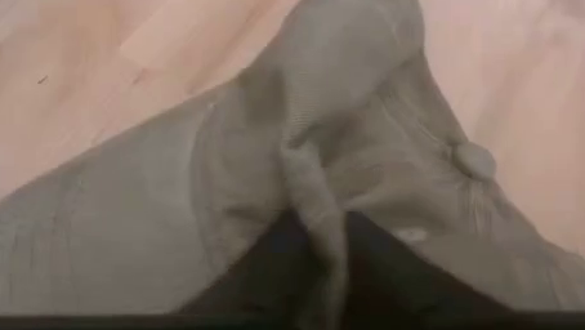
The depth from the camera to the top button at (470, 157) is 0.161 metres.
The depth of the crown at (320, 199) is 0.107 metres.
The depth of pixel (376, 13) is 0.156 metres.
